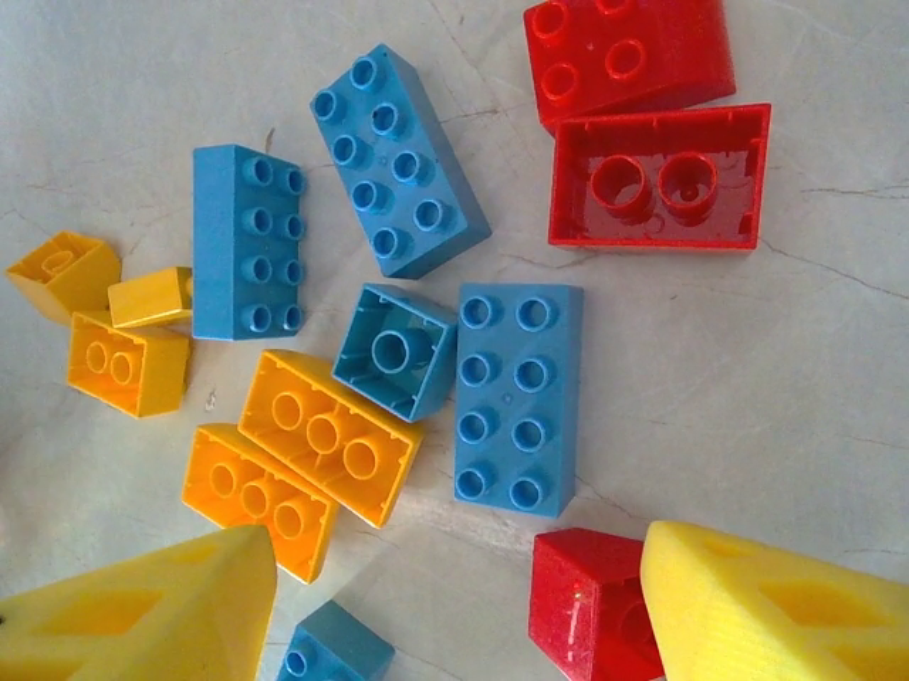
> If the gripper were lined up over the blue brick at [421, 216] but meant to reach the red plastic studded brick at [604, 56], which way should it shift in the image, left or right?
Right.
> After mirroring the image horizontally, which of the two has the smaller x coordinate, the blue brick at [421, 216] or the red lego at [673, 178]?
The red lego.
